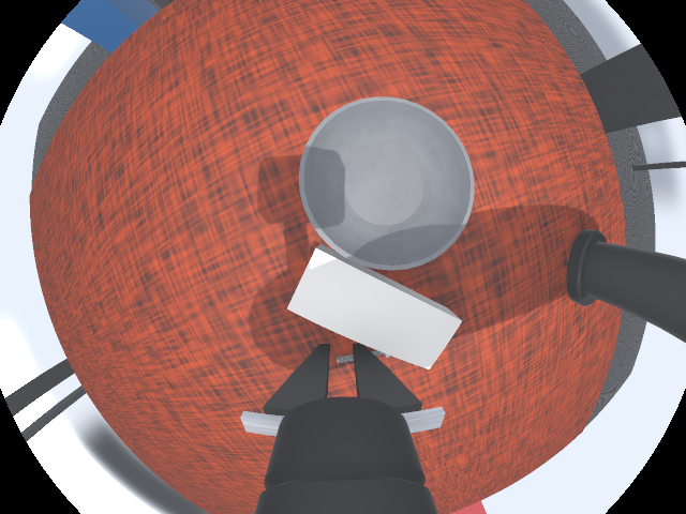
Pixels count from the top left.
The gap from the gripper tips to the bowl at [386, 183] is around 0.13 m.
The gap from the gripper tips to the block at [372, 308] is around 0.05 m.
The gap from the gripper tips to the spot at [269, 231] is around 0.10 m.
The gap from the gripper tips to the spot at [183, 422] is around 0.27 m.
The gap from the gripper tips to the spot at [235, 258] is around 0.11 m.
